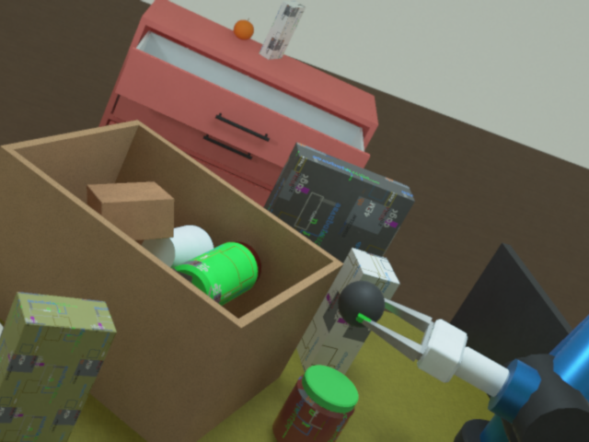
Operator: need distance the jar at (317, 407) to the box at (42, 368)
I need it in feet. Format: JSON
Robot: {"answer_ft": 1.3}
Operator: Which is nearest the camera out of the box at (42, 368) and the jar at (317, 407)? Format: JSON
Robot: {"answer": "box"}
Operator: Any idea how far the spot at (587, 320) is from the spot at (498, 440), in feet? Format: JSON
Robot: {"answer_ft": 0.8}
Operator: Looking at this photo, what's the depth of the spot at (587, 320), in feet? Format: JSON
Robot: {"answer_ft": 4.3}
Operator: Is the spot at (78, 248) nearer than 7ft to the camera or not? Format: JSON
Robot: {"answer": true}
